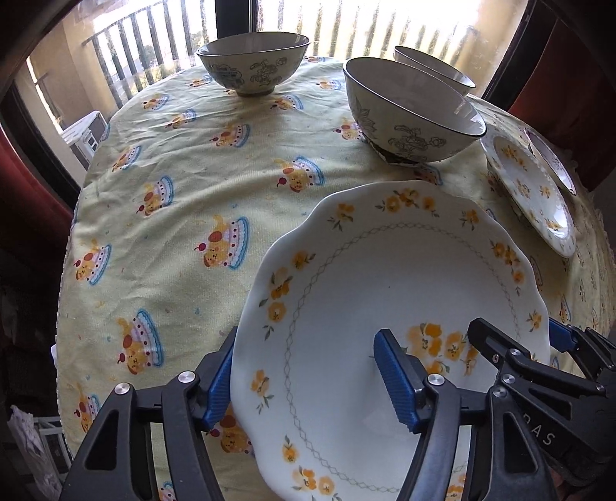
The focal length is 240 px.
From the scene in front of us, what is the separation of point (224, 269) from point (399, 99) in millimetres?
214

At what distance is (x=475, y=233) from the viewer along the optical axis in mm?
137

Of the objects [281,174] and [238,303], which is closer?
[238,303]

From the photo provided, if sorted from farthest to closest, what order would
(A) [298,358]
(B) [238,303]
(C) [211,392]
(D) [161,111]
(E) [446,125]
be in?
1. (D) [161,111]
2. (E) [446,125]
3. (B) [238,303]
4. (A) [298,358]
5. (C) [211,392]

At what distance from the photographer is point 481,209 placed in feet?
0.435

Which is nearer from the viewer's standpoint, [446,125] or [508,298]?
[508,298]

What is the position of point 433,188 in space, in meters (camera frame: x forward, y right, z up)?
(0.133, 0.080, 0.053)

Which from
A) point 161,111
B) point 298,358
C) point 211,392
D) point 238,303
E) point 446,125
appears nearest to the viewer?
point 211,392

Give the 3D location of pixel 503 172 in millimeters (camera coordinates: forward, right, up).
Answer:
(166, 196, 98)

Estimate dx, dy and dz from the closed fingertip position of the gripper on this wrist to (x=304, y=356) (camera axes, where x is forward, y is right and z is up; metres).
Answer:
(-0.020, -0.003, -0.008)

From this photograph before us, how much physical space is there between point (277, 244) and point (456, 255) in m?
0.121

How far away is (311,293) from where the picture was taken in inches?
4.70

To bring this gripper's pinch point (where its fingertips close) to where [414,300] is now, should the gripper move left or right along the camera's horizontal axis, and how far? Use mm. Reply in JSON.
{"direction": "right", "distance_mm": 64}

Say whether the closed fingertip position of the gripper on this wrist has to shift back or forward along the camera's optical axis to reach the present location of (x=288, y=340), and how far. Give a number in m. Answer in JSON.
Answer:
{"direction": "back", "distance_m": 0.022}

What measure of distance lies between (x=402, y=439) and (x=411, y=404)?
6.9 centimetres

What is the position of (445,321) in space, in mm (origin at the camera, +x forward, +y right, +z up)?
(133, 87, -34)

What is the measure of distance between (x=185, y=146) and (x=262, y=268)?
0.163m

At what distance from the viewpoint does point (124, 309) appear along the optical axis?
11.8cm

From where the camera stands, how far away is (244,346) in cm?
9.1

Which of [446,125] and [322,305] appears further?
[446,125]

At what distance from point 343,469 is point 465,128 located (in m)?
0.260

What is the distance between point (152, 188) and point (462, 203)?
0.237 metres

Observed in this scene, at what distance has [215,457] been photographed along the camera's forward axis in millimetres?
96

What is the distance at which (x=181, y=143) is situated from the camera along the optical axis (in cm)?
17.6

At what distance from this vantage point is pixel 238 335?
0.091 m

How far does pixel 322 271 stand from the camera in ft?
0.404

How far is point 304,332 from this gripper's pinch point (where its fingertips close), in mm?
17
